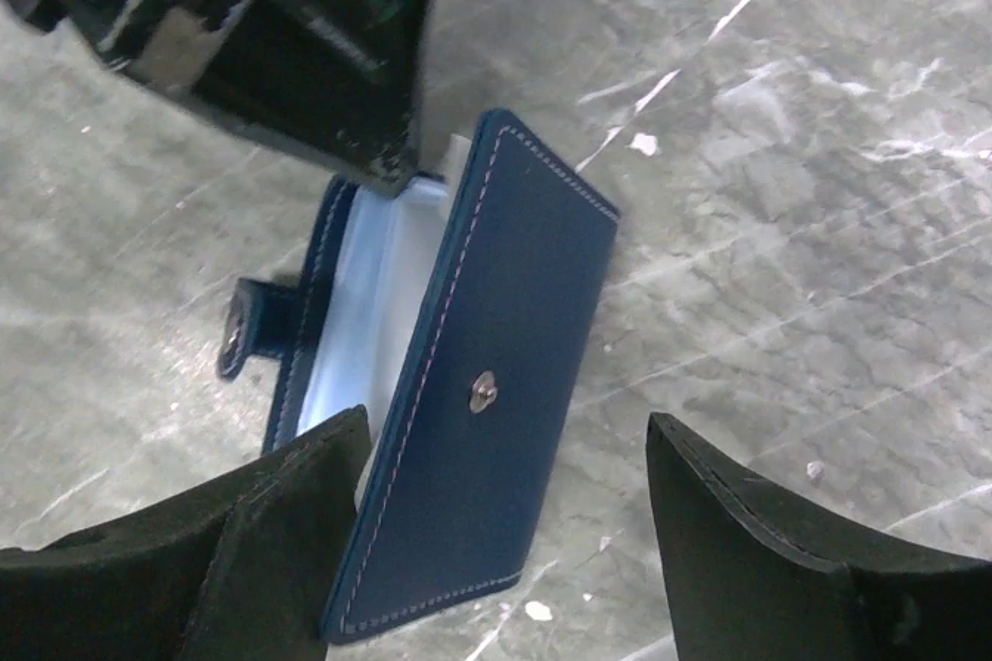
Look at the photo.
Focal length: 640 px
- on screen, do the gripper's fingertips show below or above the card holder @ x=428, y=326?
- below
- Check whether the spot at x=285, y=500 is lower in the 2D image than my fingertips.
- yes
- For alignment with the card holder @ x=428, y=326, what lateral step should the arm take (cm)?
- left: 1.2 centimetres
